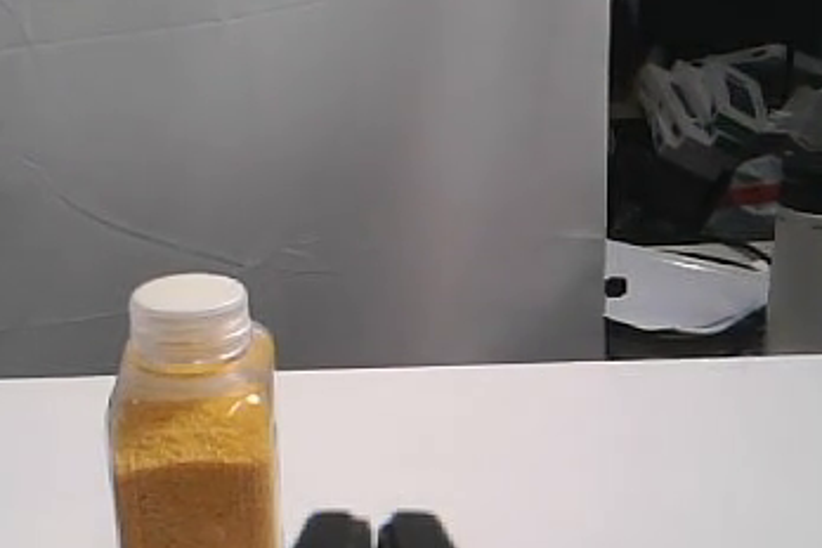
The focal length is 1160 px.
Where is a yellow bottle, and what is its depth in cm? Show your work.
Location: (192, 487)
Endpoints: (115, 498), (278, 493)
Span in the image = √((278 − 115)² + (498 − 493)²) = 163 px
Real span ≈ 5.3 cm
Depth = focal length × real span ÷ span in the image = 1160 × 5.3 ÷ 163 = 37.7 cm
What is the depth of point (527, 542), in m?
0.54
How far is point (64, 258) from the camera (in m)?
1.02
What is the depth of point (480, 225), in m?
1.00
